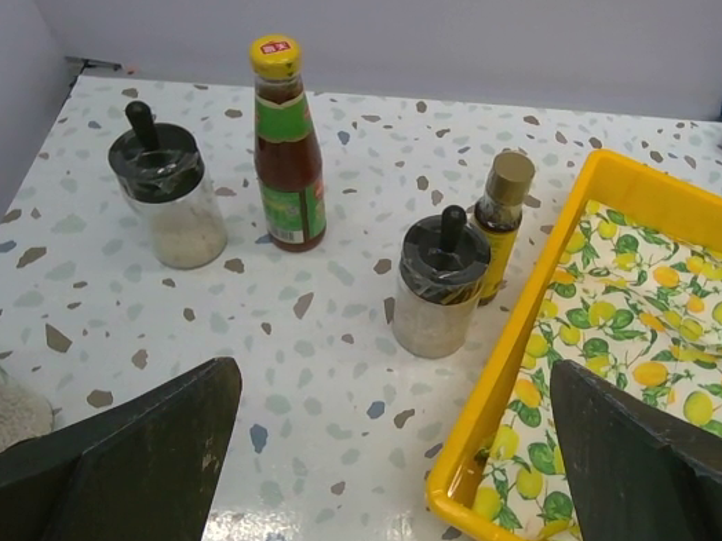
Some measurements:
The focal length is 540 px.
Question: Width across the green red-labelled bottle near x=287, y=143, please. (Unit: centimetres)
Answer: 4.4 centimetres.

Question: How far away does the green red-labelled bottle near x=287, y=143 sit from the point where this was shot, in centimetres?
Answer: 38.7 centimetres.

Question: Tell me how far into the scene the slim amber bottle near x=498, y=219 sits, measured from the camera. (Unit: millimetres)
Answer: 386 millimetres.

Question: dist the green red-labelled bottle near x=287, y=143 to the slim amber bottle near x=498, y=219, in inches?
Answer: 6.4 inches.

